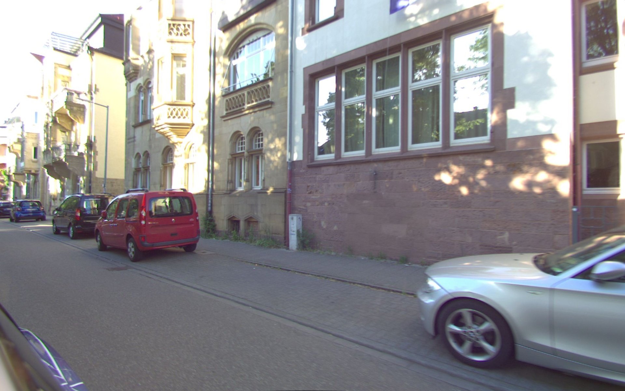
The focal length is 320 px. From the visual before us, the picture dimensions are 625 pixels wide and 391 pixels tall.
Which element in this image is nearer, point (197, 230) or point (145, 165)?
point (197, 230)

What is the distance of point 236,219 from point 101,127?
696 inches

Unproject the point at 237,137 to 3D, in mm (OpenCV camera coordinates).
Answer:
(-2639, -2053, 12138)

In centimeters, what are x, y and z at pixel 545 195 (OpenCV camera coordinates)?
(423, 3, 578)

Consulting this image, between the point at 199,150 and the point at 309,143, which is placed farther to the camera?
the point at 199,150

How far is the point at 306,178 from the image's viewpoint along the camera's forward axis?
9.51 metres

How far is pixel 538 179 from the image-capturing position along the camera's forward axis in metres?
5.87

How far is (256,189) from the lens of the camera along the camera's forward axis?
11294mm

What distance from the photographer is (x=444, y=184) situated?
22.7 feet

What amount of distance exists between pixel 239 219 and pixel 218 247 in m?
1.39

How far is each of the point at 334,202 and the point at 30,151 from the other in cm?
3785

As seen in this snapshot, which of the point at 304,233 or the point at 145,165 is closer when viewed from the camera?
the point at 304,233

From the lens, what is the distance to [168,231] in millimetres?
8572

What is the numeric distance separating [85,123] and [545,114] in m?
26.8

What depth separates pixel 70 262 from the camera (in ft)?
27.7

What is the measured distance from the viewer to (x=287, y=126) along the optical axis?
10.1 meters

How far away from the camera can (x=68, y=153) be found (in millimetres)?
25473

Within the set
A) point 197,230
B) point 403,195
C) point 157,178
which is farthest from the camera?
point 157,178

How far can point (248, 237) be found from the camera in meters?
10.9

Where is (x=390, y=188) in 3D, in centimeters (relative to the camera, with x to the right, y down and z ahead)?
(197, -13, 777)

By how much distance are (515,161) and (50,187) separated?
122 ft

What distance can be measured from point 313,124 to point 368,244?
3.77m

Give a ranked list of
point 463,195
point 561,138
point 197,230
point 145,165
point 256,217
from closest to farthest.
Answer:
1. point 561,138
2. point 463,195
3. point 197,230
4. point 256,217
5. point 145,165
